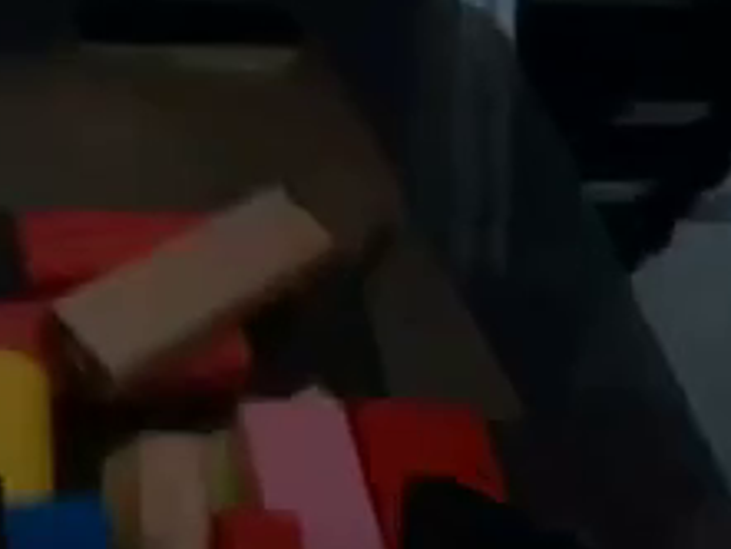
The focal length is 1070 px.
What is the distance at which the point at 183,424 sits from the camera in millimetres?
229

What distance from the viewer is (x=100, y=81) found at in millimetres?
260

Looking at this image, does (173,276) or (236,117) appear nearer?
(173,276)

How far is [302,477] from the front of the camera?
0.202m

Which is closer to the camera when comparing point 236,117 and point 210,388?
point 210,388

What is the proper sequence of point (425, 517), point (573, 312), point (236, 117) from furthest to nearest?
point (236, 117), point (573, 312), point (425, 517)

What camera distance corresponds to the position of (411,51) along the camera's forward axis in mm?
290

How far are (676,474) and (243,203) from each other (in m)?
0.115

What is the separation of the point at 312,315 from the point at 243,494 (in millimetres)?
66

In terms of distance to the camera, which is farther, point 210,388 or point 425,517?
point 210,388

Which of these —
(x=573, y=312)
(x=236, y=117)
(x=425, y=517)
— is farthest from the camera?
(x=236, y=117)

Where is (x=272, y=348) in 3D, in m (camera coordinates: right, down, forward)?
(-0.021, 0.017, 0.247)

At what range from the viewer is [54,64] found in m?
0.252

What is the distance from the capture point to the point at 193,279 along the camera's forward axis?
0.246 metres

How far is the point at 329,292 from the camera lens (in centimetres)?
26.1

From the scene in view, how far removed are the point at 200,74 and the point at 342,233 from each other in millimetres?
55

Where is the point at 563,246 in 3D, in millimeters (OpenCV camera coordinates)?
(42, -6, 252)

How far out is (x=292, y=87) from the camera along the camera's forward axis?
0.940ft

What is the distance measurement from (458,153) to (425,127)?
0.039ft

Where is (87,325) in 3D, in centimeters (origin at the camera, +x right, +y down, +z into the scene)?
(-5.9, 1.1, 22.4)

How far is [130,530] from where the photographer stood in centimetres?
18.0

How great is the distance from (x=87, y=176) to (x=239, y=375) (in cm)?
6.1

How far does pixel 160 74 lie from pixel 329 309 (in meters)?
0.074
